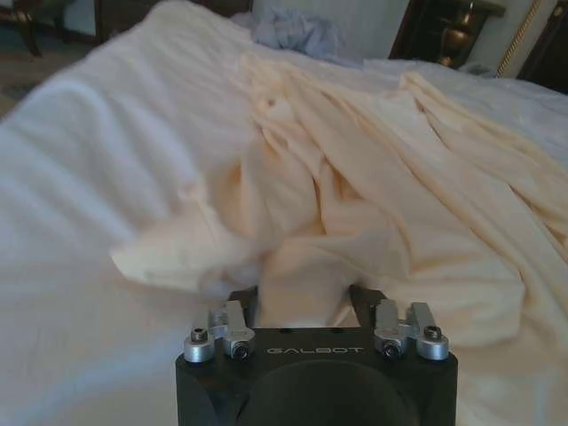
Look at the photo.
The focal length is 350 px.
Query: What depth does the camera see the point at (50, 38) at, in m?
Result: 2.932
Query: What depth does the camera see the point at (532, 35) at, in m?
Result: 2.143
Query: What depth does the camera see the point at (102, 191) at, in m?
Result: 0.230
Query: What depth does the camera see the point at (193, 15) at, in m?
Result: 1.219
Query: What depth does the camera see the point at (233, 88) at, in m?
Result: 0.550
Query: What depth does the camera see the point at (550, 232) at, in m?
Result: 0.377
